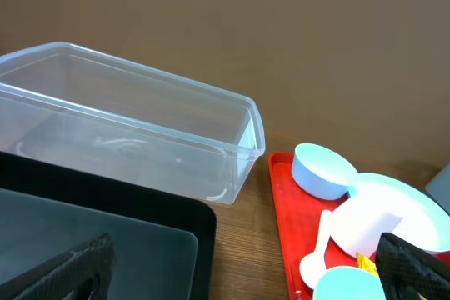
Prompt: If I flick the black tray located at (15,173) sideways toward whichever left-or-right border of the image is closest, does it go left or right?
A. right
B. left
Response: B

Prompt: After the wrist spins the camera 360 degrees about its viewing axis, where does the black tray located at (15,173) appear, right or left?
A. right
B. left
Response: B

